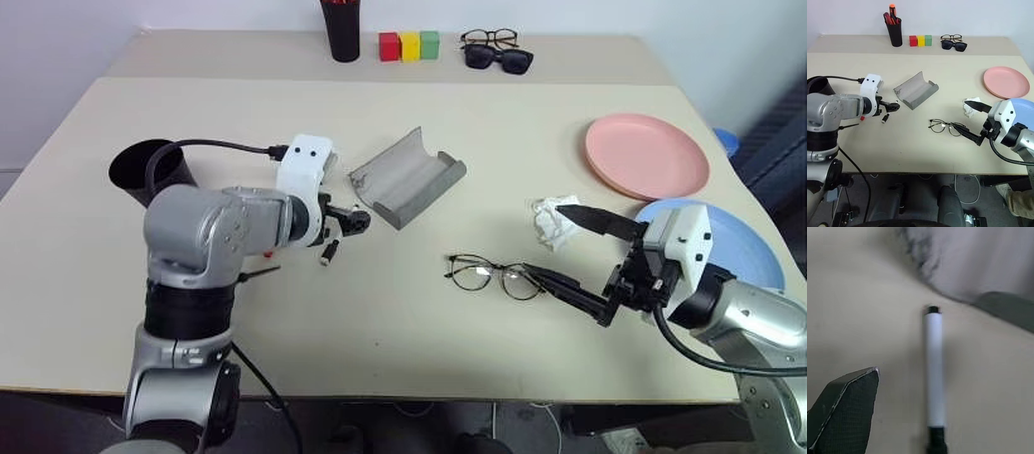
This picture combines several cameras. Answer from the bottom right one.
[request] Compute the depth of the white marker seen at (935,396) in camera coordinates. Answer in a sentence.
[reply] In this image, the depth of the white marker seen at (935,396) is roughly 14.3 cm.
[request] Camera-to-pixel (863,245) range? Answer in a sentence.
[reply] From where the picture was taken, pixel (863,245) is about 17.0 cm away.
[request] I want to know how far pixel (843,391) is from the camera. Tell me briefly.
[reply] The photo places pixel (843,391) at a depth of 7.1 cm.
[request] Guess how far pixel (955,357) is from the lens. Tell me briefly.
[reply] Pixel (955,357) sits 15.2 cm from the camera.
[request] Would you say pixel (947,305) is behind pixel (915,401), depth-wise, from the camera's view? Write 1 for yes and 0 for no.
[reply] 1
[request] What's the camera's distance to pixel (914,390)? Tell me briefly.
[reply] Along the camera's viewing axis, pixel (914,390) is 14.3 cm out.
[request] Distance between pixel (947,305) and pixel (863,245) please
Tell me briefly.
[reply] The straight-line distance between pixel (947,305) and pixel (863,245) is 6.9 cm.
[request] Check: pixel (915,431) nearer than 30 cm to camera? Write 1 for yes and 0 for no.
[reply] 1
